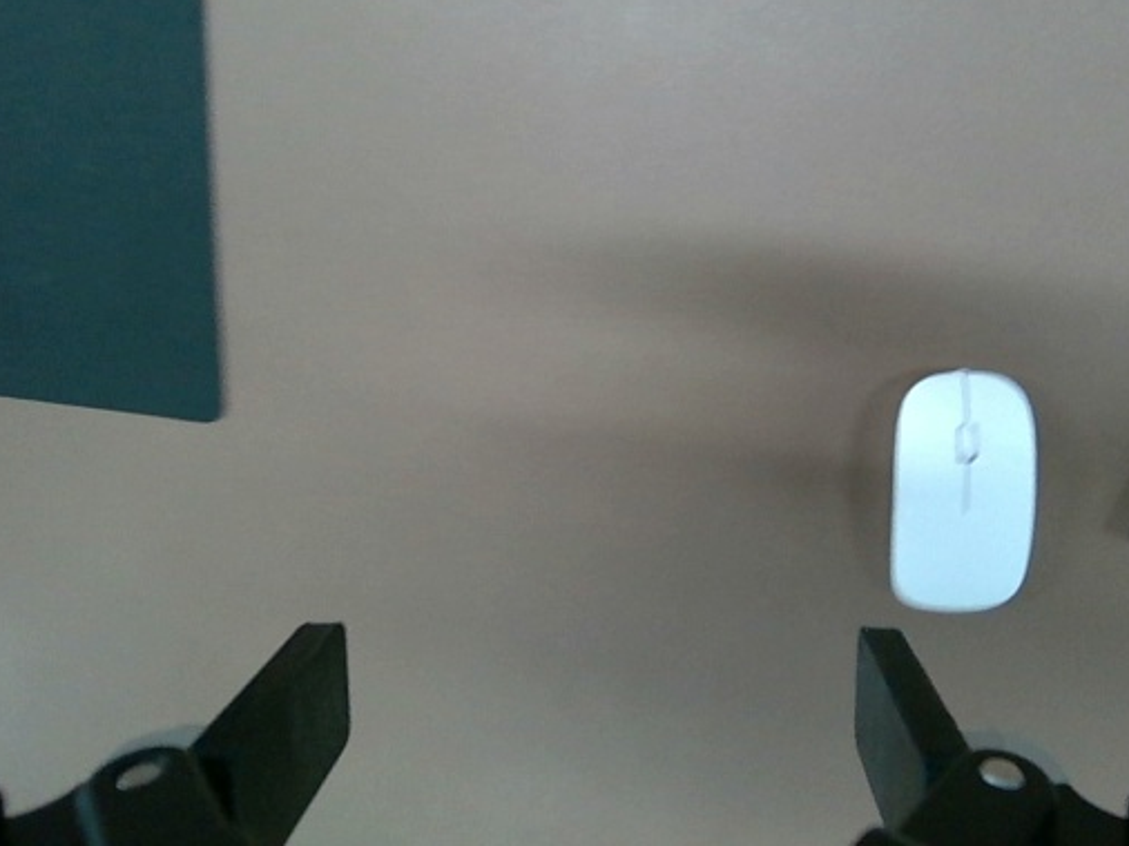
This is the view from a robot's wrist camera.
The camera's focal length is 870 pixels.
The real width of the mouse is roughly 61mm.
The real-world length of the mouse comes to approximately 112mm.
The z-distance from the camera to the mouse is 372mm.
